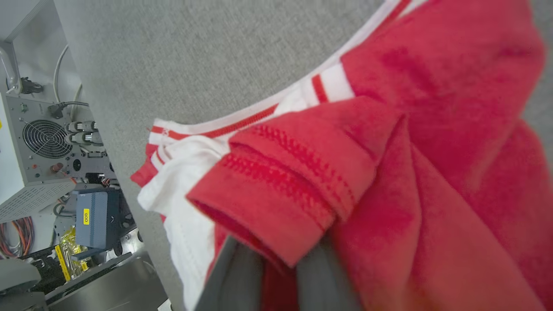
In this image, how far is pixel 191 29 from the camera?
130 millimetres

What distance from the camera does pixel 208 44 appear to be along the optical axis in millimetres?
126

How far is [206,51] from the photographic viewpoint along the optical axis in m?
0.128

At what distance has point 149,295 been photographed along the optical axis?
1.029 ft

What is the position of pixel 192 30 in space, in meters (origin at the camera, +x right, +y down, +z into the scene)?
(-0.051, -0.076, 0.130)

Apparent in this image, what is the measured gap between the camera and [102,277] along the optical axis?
0.282 meters

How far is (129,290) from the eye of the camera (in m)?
0.295

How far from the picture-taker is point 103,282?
28.0 centimetres

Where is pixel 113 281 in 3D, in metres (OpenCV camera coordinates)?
(-0.228, 0.183, 0.288)

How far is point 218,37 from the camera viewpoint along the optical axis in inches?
4.83

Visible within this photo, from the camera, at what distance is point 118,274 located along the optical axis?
29.9 centimetres

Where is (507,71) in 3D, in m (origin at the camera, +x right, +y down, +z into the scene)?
(0.088, -0.031, 0.074)
